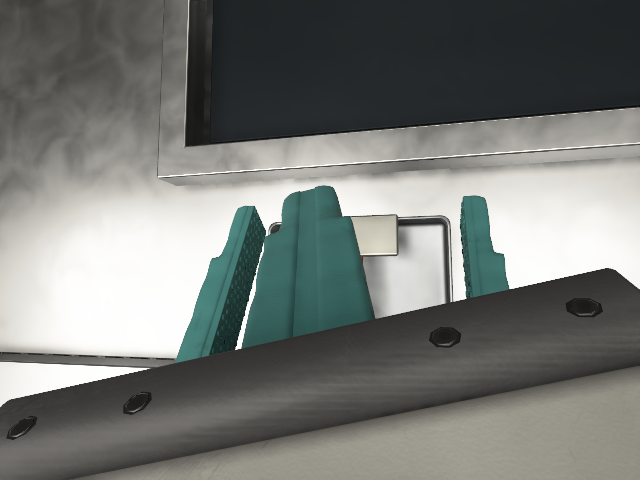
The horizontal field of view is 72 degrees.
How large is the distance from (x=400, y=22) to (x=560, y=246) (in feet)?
0.807

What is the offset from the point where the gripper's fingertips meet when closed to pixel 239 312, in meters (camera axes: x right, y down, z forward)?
(-0.039, 0.047, 0.039)

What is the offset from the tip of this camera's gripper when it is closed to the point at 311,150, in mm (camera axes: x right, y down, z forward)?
(-6, -68, 204)

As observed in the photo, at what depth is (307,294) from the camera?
109 millimetres

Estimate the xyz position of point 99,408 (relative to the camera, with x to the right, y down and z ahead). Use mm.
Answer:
(-37, 28, 73)

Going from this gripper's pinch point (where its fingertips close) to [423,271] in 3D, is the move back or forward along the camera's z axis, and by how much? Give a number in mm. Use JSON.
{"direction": "forward", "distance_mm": 201}

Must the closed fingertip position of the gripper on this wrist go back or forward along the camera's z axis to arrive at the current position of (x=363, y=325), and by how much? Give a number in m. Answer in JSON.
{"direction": "back", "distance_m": 0.110}

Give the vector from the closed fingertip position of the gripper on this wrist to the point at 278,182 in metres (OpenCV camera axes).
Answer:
(-0.038, -0.046, 0.246)

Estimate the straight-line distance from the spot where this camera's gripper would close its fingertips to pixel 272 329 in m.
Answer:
0.092

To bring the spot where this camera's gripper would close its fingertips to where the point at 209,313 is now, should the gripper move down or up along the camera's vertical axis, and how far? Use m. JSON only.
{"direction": "down", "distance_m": 0.045}

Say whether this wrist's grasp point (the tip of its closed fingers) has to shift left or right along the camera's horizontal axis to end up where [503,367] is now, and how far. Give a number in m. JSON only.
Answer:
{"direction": "right", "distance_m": 0.027}

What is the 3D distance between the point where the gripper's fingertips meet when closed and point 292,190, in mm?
246

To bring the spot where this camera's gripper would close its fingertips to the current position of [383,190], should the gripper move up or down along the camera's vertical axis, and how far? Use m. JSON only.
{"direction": "up", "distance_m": 0.035}

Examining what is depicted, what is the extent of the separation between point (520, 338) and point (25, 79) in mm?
626

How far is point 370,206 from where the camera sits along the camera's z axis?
407 mm

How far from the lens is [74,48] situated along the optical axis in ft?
1.669

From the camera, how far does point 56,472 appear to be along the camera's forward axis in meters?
0.064

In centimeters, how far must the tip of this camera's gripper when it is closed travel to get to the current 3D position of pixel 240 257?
6.0

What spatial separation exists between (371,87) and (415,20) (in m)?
0.073

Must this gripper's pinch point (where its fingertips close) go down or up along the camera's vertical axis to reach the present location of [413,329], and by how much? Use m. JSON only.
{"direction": "down", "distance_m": 0.025}
